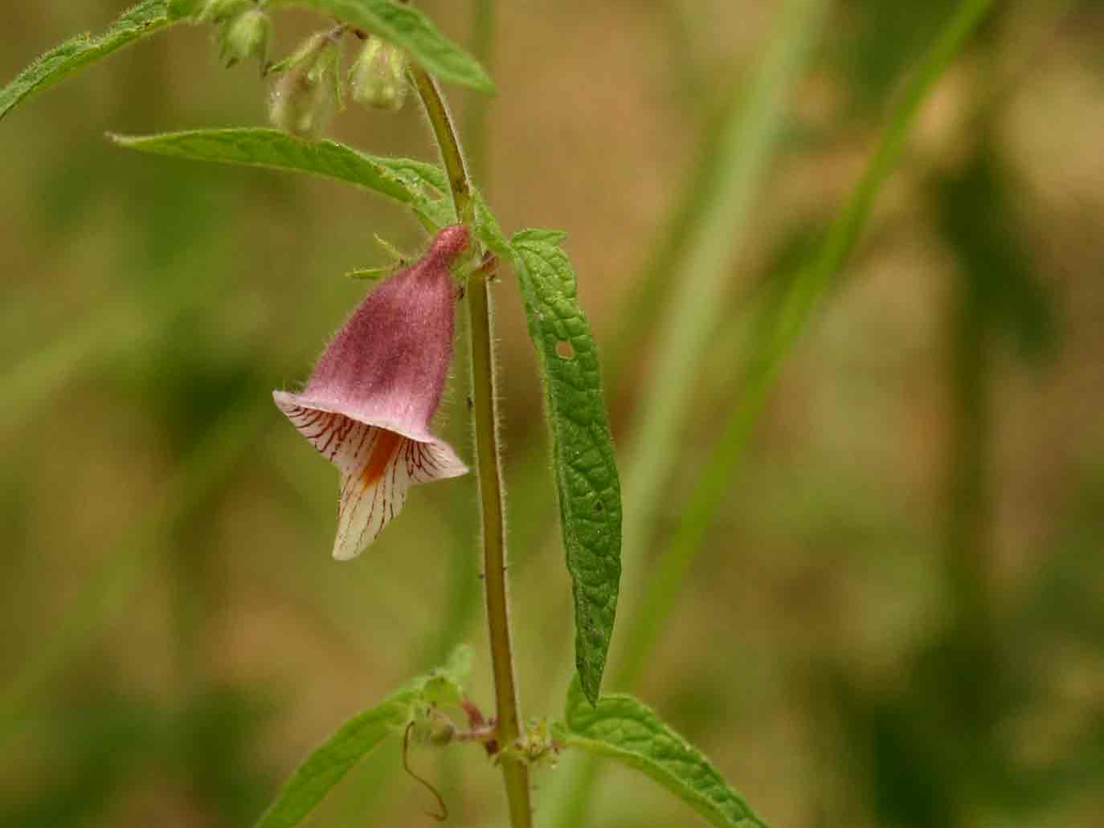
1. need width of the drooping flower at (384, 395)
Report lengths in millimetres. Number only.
16
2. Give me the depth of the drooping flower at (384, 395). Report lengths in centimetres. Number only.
33.9
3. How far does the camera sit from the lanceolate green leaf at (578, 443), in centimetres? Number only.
31.5
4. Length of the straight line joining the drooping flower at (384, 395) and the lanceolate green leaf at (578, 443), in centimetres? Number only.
3.1
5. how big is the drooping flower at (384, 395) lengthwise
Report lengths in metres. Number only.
0.033
